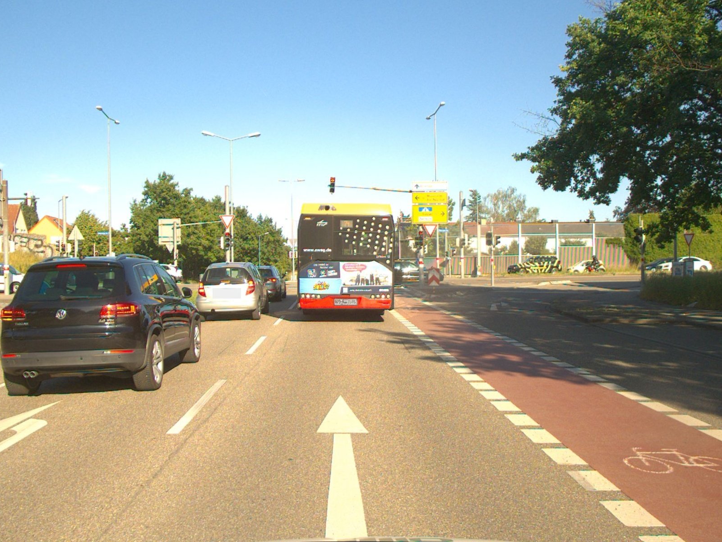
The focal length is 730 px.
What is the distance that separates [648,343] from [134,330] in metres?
10.7

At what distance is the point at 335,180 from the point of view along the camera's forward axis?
40.4 meters

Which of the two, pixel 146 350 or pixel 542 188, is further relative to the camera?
pixel 542 188

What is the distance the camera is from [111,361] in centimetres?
832

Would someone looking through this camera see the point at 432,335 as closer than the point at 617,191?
Yes

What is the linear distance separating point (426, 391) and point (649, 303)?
1742cm

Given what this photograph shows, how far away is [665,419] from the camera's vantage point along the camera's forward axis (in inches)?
295

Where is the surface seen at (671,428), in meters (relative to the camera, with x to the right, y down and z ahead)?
(3.02, 1.46, 7.10)

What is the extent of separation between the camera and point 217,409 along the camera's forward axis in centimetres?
784

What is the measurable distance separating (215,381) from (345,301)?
9.39m

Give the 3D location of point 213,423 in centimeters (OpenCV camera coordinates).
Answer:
(-145, 143, 714)

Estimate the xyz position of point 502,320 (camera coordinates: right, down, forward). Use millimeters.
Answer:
(3963, 1308, 20378)

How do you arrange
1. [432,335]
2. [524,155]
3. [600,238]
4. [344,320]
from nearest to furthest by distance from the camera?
[432,335], [344,320], [524,155], [600,238]

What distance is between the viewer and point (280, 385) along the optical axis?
31.3 ft

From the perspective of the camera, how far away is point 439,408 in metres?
7.98

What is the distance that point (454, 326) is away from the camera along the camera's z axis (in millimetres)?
18266

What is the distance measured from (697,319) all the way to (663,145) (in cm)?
619

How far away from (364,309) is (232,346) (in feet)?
20.2

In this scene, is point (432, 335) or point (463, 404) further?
point (432, 335)

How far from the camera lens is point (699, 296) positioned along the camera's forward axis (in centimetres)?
2288

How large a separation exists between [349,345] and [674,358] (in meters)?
5.80

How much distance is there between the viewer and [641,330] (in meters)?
17.3

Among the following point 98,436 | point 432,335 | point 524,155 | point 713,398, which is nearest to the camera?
point 98,436
